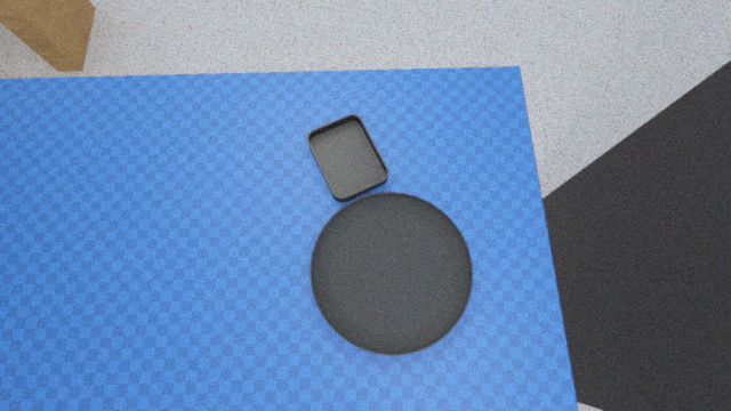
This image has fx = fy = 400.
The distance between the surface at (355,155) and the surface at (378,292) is 17.6 centimeters.
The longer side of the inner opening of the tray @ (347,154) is 9.7 centimeters.
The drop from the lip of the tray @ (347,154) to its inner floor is 1.5 centimeters.
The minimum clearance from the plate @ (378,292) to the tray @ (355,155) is 0.7 centimeters.
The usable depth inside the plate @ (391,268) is 1.3 centimeters.
